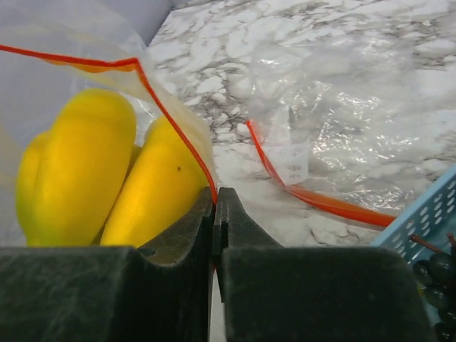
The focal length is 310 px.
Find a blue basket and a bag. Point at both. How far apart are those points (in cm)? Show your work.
Blue basket: pixel (435, 214), depth ≈ 24.4 cm
Bag: pixel (334, 108), depth ≈ 40.8 cm
Difference across the image ≈ 11.2 cm
Depth difference = 40.8 - 24.4 = 16.4 cm
Straight-line distance = sqrt(difference across the image^2 + depth difference^2) = sqrt(11.2^2 + 16.4^2) = 19.9 cm
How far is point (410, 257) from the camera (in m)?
0.261
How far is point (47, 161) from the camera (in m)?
0.130
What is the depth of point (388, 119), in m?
0.364
